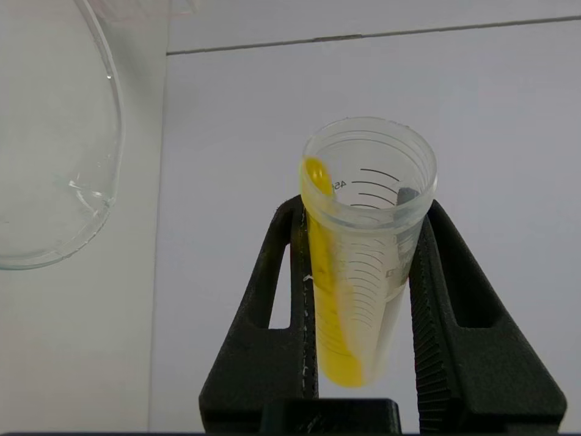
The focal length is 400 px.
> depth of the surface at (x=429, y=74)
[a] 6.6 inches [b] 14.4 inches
b
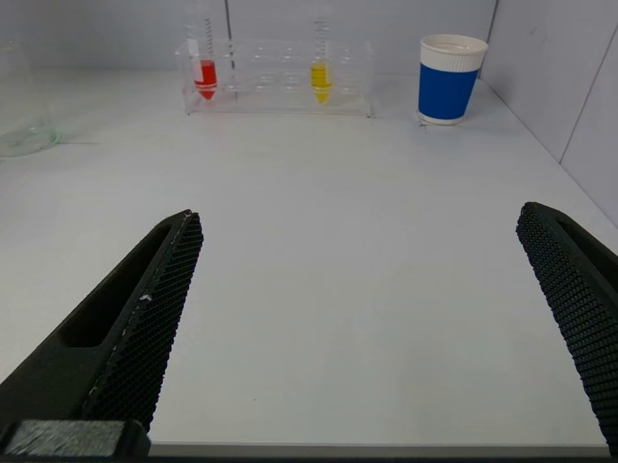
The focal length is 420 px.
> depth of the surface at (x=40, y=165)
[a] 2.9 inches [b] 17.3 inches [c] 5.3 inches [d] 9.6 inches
b
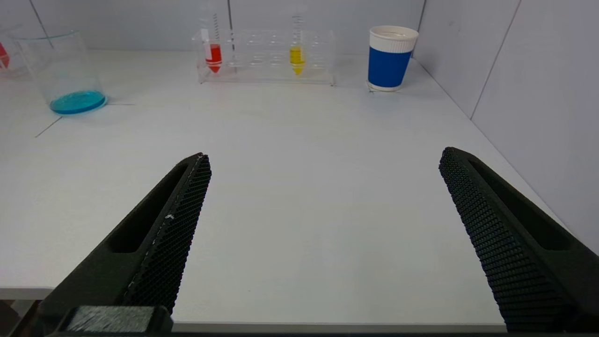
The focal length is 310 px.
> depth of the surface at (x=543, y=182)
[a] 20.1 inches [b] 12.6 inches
b
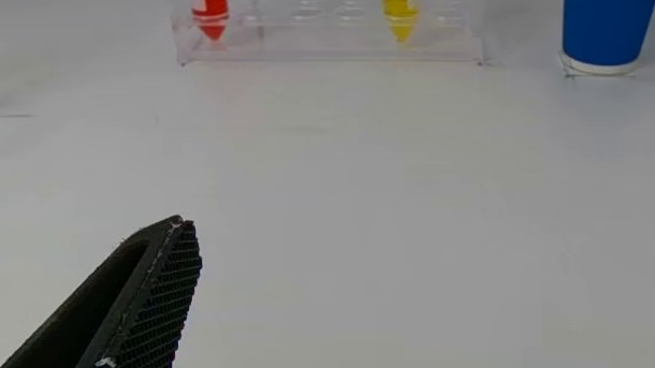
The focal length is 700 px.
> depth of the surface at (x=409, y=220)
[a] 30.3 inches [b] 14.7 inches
b
